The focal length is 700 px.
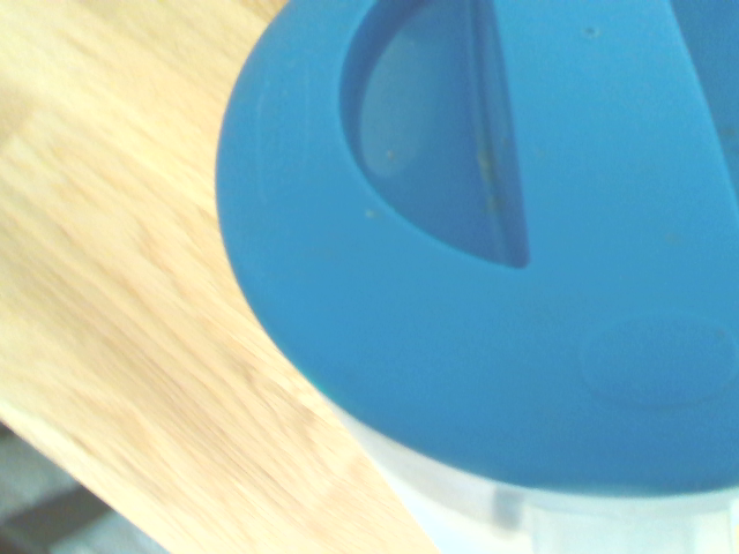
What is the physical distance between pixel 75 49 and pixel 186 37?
2.49 inches

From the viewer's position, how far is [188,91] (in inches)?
15.14

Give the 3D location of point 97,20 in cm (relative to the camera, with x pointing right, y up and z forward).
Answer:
(-15.5, 14.2, 40.1)

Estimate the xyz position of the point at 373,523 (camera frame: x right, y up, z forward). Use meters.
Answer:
(0.001, -0.120, 0.333)

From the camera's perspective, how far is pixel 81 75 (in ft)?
1.288

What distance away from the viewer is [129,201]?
372 millimetres

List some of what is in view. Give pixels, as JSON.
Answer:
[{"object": "blue lid", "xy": [497, 244]}]

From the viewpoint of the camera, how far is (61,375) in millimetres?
357

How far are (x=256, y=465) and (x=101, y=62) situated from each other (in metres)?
0.237

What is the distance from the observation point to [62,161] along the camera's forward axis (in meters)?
0.381

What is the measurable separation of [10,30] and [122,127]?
0.093 meters

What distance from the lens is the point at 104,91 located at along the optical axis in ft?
1.275

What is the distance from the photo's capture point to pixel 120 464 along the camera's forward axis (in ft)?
1.137

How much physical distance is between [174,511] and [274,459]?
0.053 meters

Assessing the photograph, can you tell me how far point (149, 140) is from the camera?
1.243ft
